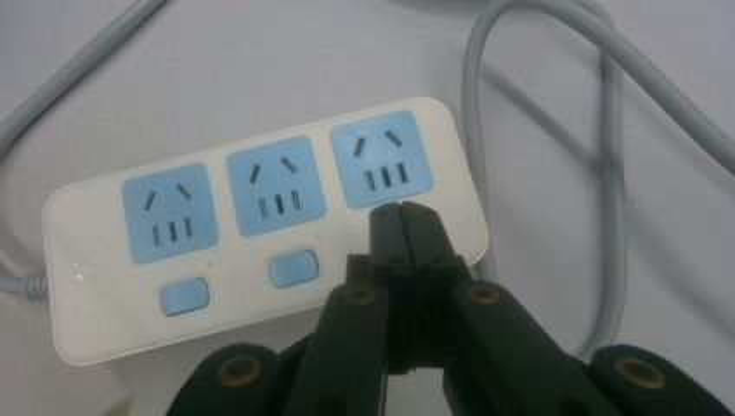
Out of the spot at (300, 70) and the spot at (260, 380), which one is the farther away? the spot at (300, 70)
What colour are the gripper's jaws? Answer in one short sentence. The gripper's jaws are black.
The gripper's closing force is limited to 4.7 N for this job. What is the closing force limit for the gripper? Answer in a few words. 4.7 N
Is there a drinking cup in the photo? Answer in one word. No
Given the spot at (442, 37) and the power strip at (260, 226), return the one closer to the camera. the power strip at (260, 226)
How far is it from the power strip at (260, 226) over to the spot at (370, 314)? 3.4 inches
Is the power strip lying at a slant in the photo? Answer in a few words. Yes, it is slanted.
